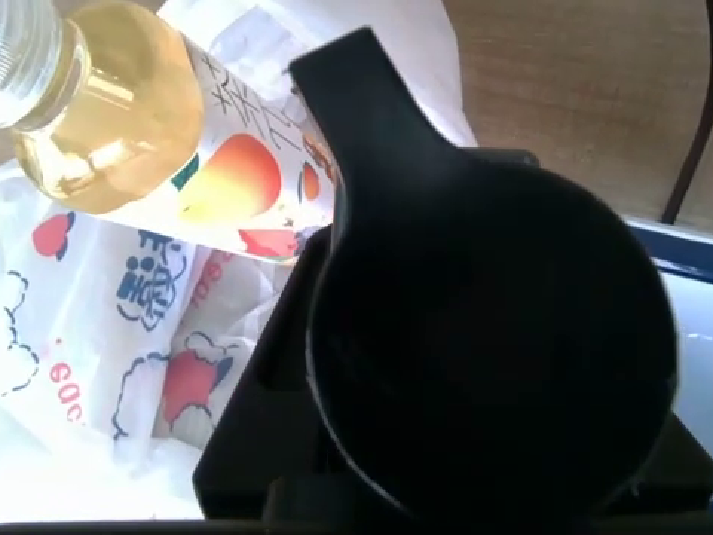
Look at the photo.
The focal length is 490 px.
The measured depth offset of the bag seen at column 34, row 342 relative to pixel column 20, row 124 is 14.2 cm.
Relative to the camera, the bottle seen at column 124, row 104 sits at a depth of 13.3 cm.
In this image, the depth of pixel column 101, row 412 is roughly 28.3 cm.
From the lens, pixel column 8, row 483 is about 20.7 cm away.
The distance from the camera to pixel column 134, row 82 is 13.2 cm.
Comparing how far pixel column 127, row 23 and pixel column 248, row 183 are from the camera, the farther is pixel column 248, row 183.
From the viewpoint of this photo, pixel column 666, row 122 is 20.5 cm away.
